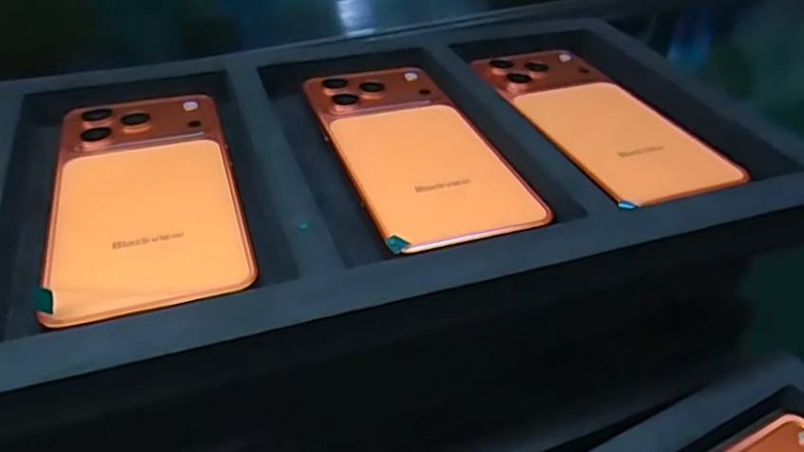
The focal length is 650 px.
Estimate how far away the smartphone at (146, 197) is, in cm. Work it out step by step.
Edge pixels: (144, 99), (143, 311)
Actual size parallel to the image plane: about 9.3 cm
Size in the image = sqrt((144 - 143)^2 + (311 - 99)^2) = 212 px
Depth = focal length * actual size / size in the image = 650 * 9.3 / 212 = 28.5 cm
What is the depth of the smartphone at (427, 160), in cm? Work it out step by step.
Edge pixels: (302, 85), (552, 218)
Actual size parallel to the image plane: about 14.0 cm
Size in the image = sqrt((552 - 302)^2 + (218 - 85)^2) = 283 px
Depth = focal length * actual size / size in the image = 650 * 14.0 / 283 = 32.2 cm
